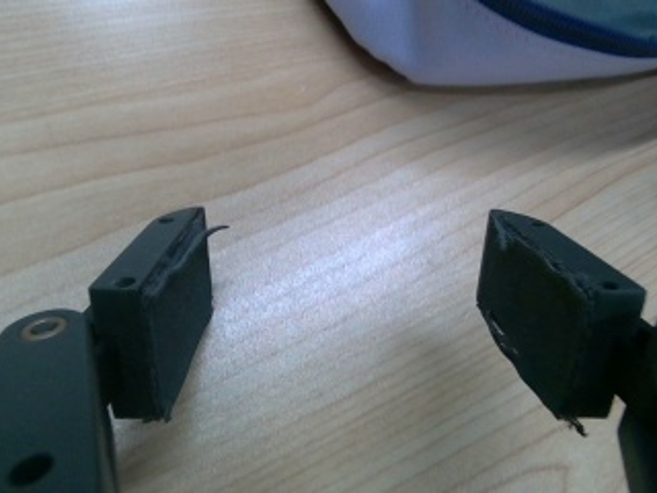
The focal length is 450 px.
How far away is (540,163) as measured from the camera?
0.159 meters

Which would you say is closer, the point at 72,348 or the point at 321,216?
the point at 72,348

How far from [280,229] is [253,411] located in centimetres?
4.7

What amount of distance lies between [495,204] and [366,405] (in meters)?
0.079

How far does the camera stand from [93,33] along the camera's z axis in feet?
0.451

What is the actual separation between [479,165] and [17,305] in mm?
137

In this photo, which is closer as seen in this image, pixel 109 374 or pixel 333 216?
pixel 109 374

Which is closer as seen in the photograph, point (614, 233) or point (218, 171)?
point (218, 171)

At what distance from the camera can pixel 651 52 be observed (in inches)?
5.76

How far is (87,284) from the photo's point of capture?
101 millimetres

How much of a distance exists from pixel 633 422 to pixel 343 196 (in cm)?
8.6

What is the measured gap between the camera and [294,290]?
11.3cm

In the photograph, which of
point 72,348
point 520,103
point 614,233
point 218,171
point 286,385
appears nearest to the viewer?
point 72,348

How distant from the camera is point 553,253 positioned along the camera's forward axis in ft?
0.253

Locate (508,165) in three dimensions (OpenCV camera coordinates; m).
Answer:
(0.062, -0.028, 0.154)

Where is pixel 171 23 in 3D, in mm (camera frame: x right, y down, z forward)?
(-53, -75, 148)

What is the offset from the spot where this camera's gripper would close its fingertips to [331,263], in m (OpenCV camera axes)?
(-0.001, 0.009, 0.011)

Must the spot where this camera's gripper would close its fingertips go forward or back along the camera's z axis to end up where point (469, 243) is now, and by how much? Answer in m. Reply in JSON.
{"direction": "forward", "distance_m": 0.026}

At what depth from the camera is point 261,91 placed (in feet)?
0.468

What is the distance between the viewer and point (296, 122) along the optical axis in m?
0.140

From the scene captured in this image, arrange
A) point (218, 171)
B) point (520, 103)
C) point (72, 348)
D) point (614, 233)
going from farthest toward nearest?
1. point (520, 103)
2. point (614, 233)
3. point (218, 171)
4. point (72, 348)

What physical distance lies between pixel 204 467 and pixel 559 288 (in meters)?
0.075

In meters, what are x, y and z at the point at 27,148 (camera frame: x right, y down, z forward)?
(-0.078, -0.025, 0.113)

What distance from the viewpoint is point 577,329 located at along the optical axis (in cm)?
6.8

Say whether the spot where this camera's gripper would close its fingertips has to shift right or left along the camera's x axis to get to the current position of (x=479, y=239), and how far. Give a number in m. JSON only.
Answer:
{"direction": "right", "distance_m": 0.043}

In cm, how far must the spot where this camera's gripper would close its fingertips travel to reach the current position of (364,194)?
2.8
